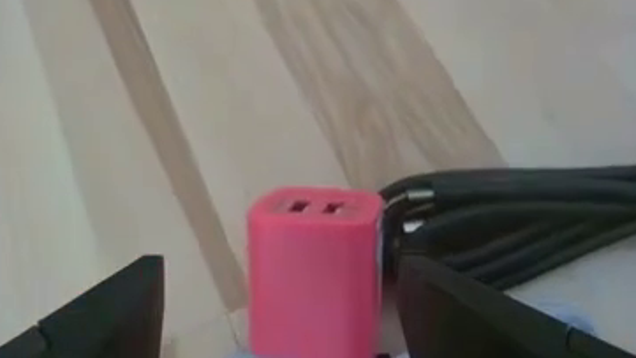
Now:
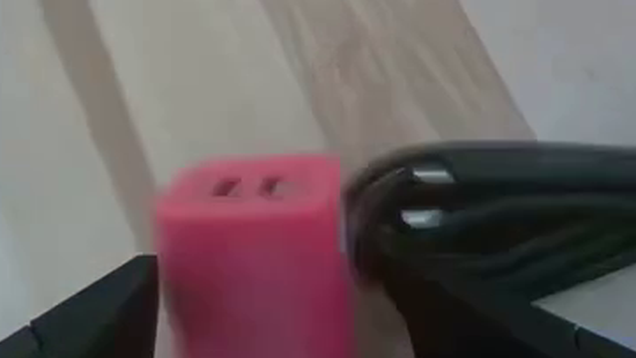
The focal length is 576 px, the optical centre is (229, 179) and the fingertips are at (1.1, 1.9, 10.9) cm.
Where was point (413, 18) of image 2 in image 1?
[407, 78]
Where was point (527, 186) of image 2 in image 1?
[491, 196]
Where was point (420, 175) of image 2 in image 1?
[414, 196]
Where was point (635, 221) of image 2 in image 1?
[578, 220]
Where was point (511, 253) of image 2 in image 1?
[485, 247]
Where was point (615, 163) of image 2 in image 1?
[559, 178]
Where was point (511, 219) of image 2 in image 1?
[481, 222]
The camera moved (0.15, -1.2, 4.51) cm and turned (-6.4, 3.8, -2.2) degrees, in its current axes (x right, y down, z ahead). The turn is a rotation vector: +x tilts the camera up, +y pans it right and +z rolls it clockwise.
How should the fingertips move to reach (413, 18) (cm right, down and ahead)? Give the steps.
Match in image 1: (407, 78)
Lens distortion: small
Corrected for the turn = (407, 78) rotated by (6.4, -3.8, 2.2) degrees = (375, 19)
Shift in x = 375 − 413 = -38 px
Pixels from centre = 375 − 229 = 146 px
Depth = (focal length × move right − pixels from centre × move ahead) / shift = (576 × 0.15 − 146 × 4.51) / (-38) = (86.4 − 658.46) / (-38) = -572.06 / (-38) = 15.1 cm
Right of the camera = (x − centre x) × depth / focal length = (413 − 229) × 15.1 / 576 = 4.8 cm
Down from the camera = (y − centre y) × depth / focal length = (18 − 179) × 15.1 / 576 = -4.2 cm
Offset = (right, down, depth) − fingertips = (4.8, -4.2, 15.1) − (1.1, 1.9, 10.9) = (3.7, -6.1, 4.2) cm
Would closing now pinch that exact spot? no
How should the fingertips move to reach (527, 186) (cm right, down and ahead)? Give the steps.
Match in image 1: (491, 196)
Lens distortion: small
Corrected for the turn = (491, 196) rotated by (6.4, -3.8, 2.2) degrees = (447, 141)
Shift in x = 447 − 527 = -80 px
Pixels from centre = 447 − 229 = 218 px
Depth = (focal length × move right − pixels from centre × move ahead) / shift = (576 × 0.15 − 218 × 4.51) / (-80) = (86.4 − 983.18) / (-80) = -896.78 / (-80) = 11.2 cm
Right of the camera = (x − centre x) × depth / focal length = (527 − 229) × 11.2 / 576 = 5.8 cm
Down from the camera = (y − centre y) × depth / focal length = (186 − 179) × 11.2 / 576 = 0.1 cm
Offset = (right, down, depth) − fingertips = (5.8, 0.1, 11.2) − (1.1, 1.9, 10.9) = (4.7, -1.8, 0.3) cm
Would closing now pinch that exact spot? maybe
